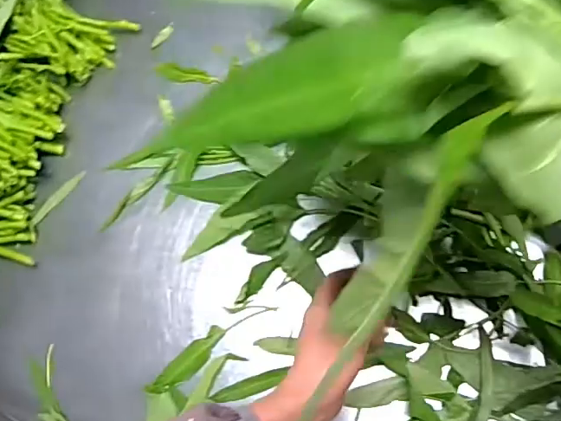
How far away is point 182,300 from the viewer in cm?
53.7

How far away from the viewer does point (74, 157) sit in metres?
0.62

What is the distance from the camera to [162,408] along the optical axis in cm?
50.6

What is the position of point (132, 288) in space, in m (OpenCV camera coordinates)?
(-0.159, 0.083, 0.552)

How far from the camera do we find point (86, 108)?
2.094ft

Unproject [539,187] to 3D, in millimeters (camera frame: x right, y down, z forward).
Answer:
(80, -7, 151)

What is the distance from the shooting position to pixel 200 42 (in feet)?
2.08

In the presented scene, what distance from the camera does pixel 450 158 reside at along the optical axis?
6.12 inches

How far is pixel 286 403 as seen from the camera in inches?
14.21

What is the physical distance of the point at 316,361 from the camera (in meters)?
0.38

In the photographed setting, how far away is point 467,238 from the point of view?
1.575 ft
